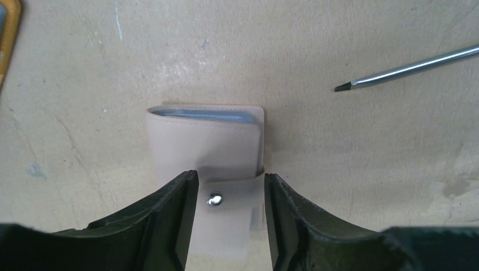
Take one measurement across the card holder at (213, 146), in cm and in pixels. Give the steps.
Actual size ≈ 10.6 cm
Edge pixels: (204, 253), (205, 105)
Size in pixels = sqrt((205 - 204)^2 + (253 - 105)^2) = 148 px
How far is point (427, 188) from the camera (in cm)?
16.8
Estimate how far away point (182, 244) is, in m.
0.11
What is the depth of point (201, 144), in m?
0.15
